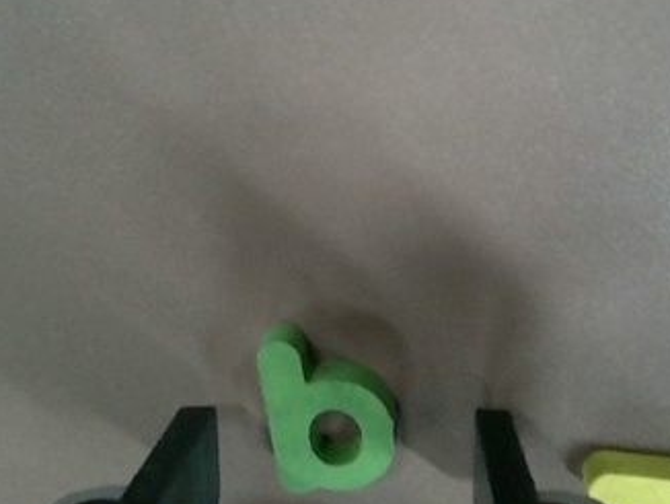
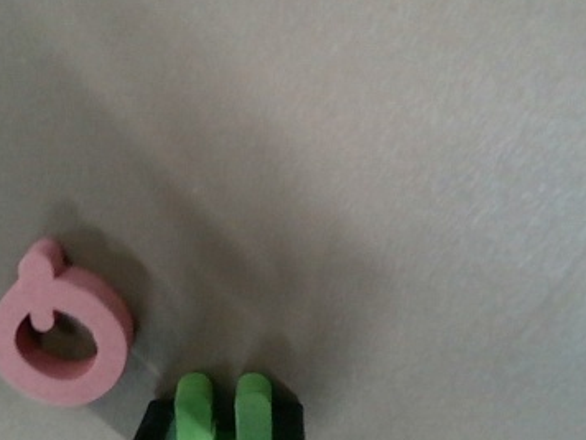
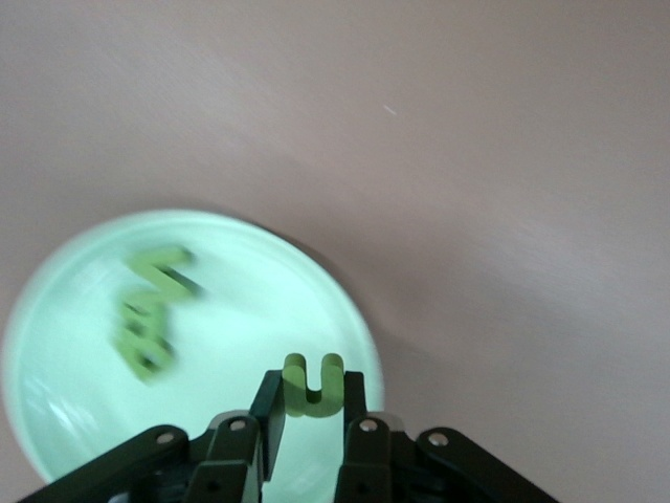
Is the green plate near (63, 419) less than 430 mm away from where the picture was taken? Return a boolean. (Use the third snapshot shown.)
true

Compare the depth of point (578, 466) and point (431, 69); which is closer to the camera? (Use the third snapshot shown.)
point (431, 69)

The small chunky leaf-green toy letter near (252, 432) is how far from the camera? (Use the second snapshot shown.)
147 mm

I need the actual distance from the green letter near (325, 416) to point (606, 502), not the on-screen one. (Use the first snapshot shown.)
57 mm

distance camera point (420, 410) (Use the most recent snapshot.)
255 mm

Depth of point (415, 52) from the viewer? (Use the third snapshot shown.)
217 mm

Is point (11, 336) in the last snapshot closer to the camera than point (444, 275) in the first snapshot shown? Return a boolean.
false

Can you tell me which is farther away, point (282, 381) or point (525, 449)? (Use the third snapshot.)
point (525, 449)

